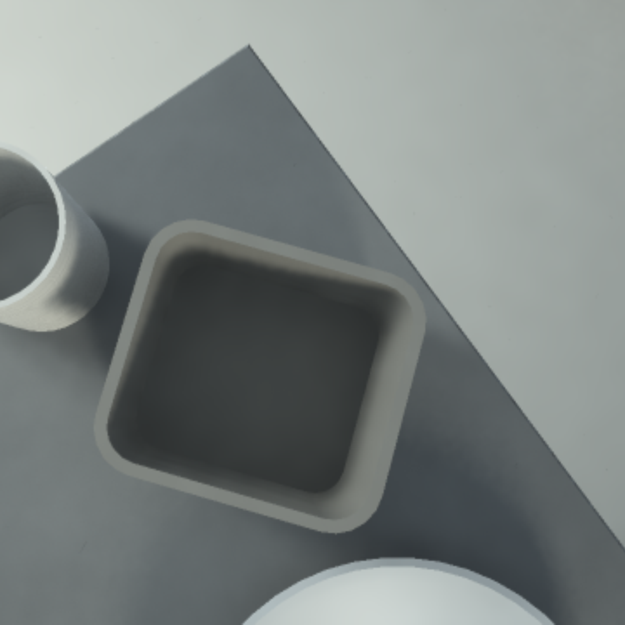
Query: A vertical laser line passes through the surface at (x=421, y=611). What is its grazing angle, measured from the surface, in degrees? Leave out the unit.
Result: 62
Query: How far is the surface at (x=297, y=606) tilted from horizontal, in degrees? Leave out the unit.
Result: 34
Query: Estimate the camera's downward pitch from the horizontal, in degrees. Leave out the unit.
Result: 82
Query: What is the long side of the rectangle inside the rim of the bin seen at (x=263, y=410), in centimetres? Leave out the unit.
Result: 13
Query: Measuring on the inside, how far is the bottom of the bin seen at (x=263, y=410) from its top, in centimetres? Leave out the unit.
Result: 9
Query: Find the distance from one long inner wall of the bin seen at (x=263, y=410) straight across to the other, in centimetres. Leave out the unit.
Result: 11
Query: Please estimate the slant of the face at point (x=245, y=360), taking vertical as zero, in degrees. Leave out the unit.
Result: 90
